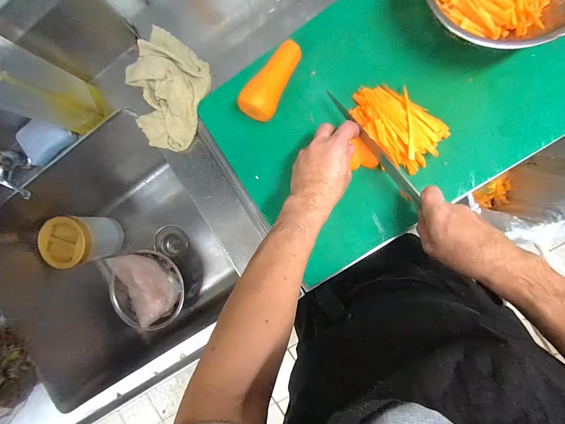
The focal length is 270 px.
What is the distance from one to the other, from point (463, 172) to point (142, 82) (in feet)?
1.913

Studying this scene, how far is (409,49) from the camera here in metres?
0.436

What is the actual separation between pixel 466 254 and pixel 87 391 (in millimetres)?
844

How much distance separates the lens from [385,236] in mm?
435

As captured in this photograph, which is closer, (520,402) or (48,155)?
(520,402)

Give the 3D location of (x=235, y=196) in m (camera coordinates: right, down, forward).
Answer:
(-0.089, -0.029, 0.500)

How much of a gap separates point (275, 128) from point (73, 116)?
38.0 cm

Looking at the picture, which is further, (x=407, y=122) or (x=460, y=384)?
(x=407, y=122)

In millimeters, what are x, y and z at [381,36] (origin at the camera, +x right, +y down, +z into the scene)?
(160, -283, 434)

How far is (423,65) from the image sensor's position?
1.430 feet

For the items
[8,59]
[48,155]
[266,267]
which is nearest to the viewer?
[266,267]

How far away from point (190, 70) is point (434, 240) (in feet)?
1.559

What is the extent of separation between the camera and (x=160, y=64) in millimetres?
480

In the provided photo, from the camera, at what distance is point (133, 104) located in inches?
22.88

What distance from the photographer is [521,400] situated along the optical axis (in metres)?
0.157

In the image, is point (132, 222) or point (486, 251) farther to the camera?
point (132, 222)

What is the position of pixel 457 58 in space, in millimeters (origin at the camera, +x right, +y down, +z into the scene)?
(277, -244, 428)

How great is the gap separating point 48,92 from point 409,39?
0.594 metres

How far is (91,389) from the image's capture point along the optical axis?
2.097 feet

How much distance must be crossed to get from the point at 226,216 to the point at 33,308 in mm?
580

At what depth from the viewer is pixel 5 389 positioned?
50.7 centimetres

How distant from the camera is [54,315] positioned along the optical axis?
2.296 feet

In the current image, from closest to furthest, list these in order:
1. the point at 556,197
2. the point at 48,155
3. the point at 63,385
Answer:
the point at 48,155
the point at 63,385
the point at 556,197
